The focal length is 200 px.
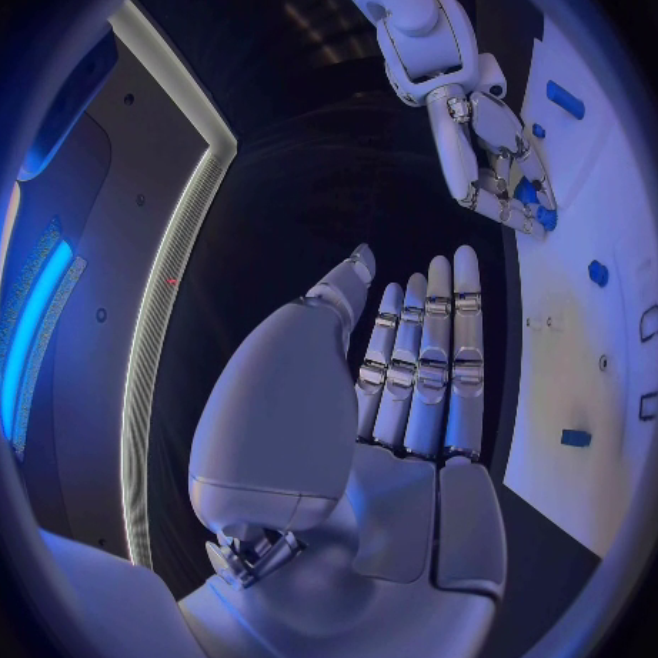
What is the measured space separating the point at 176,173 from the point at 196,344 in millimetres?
962

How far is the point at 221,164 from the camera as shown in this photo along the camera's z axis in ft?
3.59

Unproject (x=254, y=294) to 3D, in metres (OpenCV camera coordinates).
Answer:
(-0.262, -0.097, 0.659)

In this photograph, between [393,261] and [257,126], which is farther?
[257,126]

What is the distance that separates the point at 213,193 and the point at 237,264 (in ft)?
2.41

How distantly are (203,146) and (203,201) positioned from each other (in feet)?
1.24

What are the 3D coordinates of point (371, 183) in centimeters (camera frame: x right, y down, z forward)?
(14.3, -39.4, 58.1)

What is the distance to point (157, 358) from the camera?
0.86m

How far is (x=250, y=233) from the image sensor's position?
754 millimetres

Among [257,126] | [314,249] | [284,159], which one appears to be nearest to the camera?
[314,249]

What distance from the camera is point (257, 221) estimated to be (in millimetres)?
755

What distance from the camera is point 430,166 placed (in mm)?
518

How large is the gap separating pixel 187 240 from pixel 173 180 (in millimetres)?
358

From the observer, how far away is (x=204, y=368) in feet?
2.25

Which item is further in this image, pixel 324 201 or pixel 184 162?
pixel 184 162

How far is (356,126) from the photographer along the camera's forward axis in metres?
0.69

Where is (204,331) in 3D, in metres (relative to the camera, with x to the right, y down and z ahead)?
(-0.526, 0.009, 0.733)

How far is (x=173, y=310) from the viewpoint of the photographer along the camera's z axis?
91.0cm

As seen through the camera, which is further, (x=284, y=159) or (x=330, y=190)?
(x=284, y=159)

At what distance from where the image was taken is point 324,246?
0.59 m

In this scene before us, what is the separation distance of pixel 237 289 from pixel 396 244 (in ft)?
1.89

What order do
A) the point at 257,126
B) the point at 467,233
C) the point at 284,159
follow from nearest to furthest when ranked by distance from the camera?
the point at 467,233, the point at 284,159, the point at 257,126

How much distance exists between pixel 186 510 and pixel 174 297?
905mm
